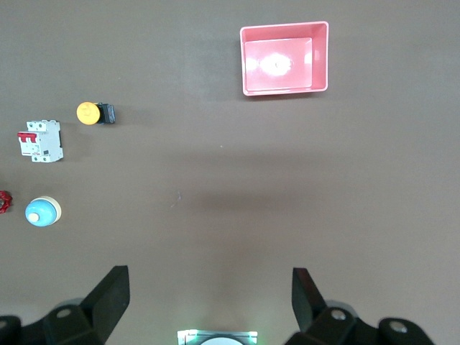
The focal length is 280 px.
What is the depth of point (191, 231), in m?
0.617
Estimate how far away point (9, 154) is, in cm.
58.0
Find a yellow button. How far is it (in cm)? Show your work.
Location: (88, 114)
Edges: (77, 113), (100, 113)
Size in pixels = 100 - 77 = 23 px
Physical size: about 3.9 cm
Depth = focal length * physical size / size in pixels = 280 * 3.9 / 23 = 47.5 cm
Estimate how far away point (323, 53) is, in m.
0.474
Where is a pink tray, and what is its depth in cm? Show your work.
Location: (284, 55)
Edges: (283, 24), (287, 92)
Size in pixels = sqrt((287 - 283)^2 + (92 - 24)^2) = 68 px
Physical size: about 12.2 cm
Depth = focal length * physical size / size in pixels = 280 * 12.2 / 68 = 50.2 cm
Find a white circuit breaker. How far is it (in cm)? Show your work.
Location: (40, 143)
Edges: (37, 121), (42, 161)
Size in pixels = sqrt((42 - 37)^2 + (161 - 121)^2) = 40 px
Physical size: about 7.7 cm
Depth = focal length * physical size / size in pixels = 280 * 7.7 / 40 = 53.9 cm
